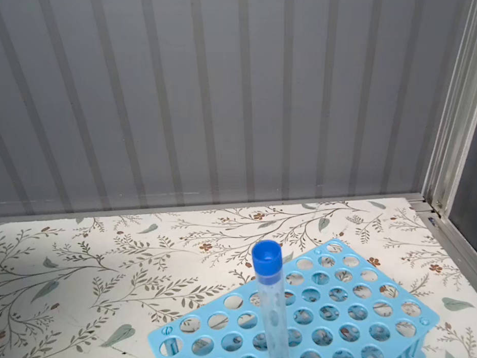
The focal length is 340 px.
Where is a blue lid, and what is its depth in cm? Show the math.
Position in the image: (265, 252)
Endpoints: (264, 240), (269, 276)
Span in pixels = √((269 − 264)² + (276 − 240)²) = 36 px
Actual span ≈ 1.8 cm
Distance from the camera = focal length × actual span / span in pixels = 340 × 1.8 / 36 = 17.0 cm
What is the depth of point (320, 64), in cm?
46.7
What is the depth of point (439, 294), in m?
0.38
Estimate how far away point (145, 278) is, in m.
0.40
